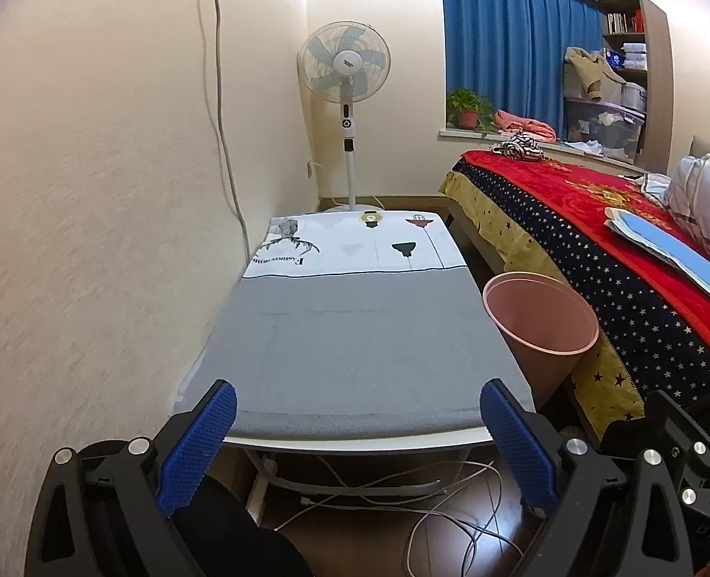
<question>What distance separates the pink trash bin at (x=541, y=319) from the standing fan at (x=347, y=91)? Tell me briefly.</question>
<answer>It comes to 52.3 in.</answer>
<question>What's the camera's distance to the standing fan at (x=347, y=91)? Tell me briefly.</question>
<answer>I'd estimate 51.4 in.</answer>
<question>Say whether the pink trash bin at (x=541, y=319) sits closer to the lens than the low table at (x=349, y=348) does.</question>
<answer>No.</answer>
<question>Point (x=443, y=116) — depth? Tell me briefly.</question>
<answer>I'd say 62.4 in.</answer>
<question>Range to point (x=496, y=347)? Tell me briefly.</question>
<answer>The camera is 16.6 in from point (x=496, y=347).</answer>
